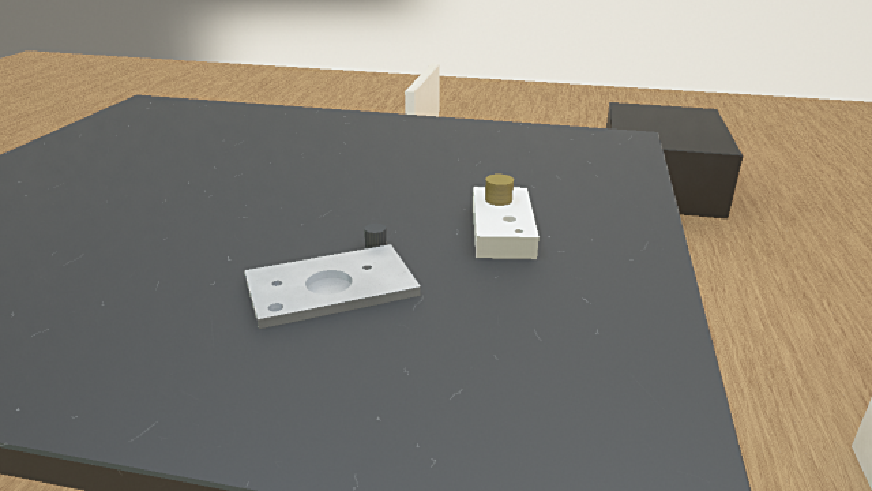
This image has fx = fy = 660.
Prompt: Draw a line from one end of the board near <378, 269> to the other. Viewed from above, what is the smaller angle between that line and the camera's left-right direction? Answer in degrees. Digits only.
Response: 22

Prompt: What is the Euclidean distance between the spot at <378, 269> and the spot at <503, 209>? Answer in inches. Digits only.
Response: 6.2

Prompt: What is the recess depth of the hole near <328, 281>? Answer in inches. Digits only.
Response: 0.3

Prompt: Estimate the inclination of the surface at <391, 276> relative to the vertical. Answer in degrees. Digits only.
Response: 90

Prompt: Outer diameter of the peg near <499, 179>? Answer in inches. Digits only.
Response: 1.2

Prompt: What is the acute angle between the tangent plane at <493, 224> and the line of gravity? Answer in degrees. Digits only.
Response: 90

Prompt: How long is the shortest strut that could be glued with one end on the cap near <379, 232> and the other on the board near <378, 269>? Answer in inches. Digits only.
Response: 0.3

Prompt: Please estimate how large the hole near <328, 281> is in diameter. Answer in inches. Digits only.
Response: 1.6

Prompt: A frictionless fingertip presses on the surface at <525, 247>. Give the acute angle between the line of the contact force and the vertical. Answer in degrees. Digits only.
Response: 90

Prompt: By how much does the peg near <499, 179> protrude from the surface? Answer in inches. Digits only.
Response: 0.9

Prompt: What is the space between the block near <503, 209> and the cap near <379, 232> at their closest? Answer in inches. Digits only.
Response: 3.5

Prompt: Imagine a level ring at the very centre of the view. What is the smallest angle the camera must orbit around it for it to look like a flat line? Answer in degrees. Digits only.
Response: 28

